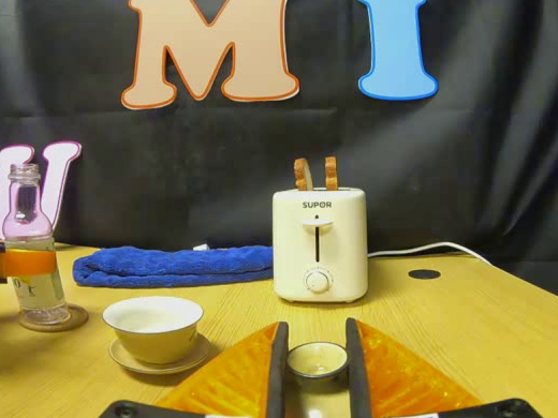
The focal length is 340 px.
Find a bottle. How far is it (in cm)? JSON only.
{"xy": [41, 298], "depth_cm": 26.6}
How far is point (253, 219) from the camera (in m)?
0.721
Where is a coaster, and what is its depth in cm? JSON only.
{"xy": [197, 354], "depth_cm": 25.6}
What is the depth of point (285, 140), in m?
0.706
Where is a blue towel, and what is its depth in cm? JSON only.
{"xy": [121, 268], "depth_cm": 47.3}
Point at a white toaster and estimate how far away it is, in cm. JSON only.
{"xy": [317, 214], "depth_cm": 43.8}
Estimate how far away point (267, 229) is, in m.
0.721
